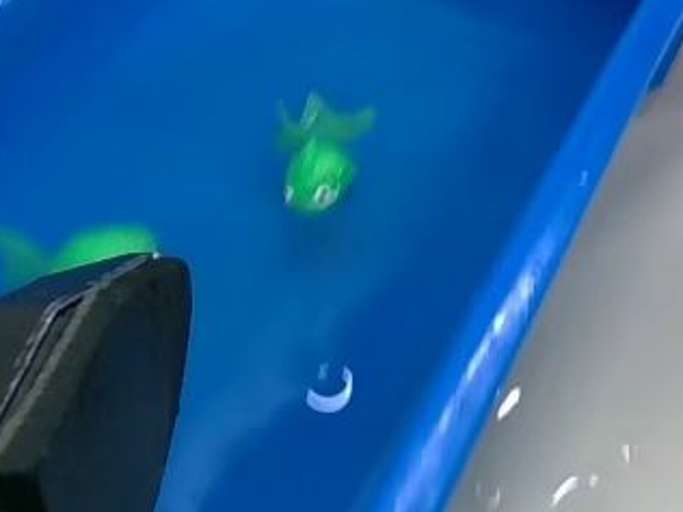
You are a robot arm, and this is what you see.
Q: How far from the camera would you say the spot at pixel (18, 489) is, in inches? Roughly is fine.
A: Approx. 2 inches.
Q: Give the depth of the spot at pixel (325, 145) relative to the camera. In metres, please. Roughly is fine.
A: Approx. 0.23 metres.
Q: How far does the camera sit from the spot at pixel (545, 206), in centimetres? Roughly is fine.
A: Approx. 16 centimetres.
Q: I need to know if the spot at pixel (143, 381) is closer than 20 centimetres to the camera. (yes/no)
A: Yes.
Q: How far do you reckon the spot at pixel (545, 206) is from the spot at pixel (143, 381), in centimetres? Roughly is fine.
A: Approx. 10 centimetres.
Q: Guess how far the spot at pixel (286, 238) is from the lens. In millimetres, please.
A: Approx. 225 millimetres.
